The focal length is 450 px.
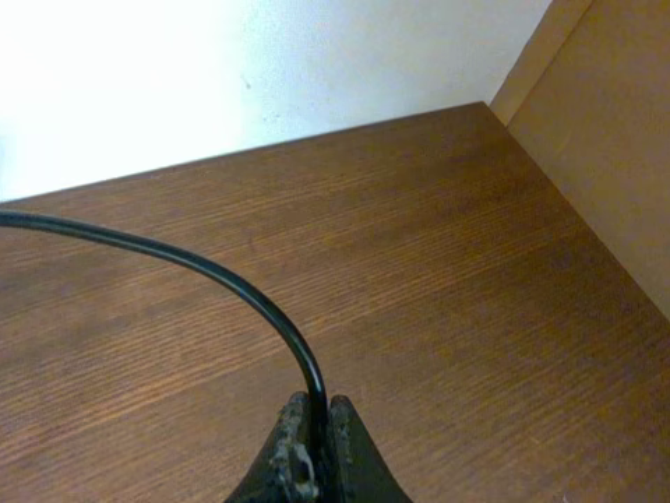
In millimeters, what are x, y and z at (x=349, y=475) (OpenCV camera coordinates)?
(2, 30, 61)

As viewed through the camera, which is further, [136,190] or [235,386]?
[136,190]

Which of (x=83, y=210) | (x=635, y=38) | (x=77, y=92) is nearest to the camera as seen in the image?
(x=77, y=92)

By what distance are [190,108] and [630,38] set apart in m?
0.30

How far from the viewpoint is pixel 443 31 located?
32.3 centimetres

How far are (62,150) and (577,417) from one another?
0.34m

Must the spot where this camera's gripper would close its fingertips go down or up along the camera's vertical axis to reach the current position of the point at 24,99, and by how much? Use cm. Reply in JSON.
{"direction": "up", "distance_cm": 11.2}

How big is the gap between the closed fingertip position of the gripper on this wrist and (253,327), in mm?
168

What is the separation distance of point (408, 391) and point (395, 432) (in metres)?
0.02

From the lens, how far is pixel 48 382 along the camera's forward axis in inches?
8.61

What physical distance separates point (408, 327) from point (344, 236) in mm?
73

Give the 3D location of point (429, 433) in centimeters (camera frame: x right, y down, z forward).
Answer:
(5.1, 9.9, 24.6)

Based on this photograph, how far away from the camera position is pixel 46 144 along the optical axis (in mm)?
252

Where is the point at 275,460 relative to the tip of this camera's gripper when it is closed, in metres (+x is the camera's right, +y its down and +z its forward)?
(-0.006, -0.005, -0.031)

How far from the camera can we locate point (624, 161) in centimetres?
33.5

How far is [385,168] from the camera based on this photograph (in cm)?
34.7

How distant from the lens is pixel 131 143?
0.28m

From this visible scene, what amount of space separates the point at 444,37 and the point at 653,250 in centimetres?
21.8

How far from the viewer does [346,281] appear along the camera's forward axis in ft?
0.94

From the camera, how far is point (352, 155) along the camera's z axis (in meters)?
0.35

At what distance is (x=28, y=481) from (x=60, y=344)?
0.208 ft

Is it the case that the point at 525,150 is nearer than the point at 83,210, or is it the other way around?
the point at 83,210

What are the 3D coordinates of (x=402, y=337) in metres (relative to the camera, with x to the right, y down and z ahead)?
(0.041, 0.052, 0.273)

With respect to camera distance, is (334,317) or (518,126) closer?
(334,317)

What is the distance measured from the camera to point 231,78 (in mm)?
275

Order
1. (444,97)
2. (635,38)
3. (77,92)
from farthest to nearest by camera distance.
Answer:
(444,97)
(635,38)
(77,92)

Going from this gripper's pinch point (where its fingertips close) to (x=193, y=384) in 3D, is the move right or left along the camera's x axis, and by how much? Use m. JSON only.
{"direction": "left", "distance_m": 0.071}
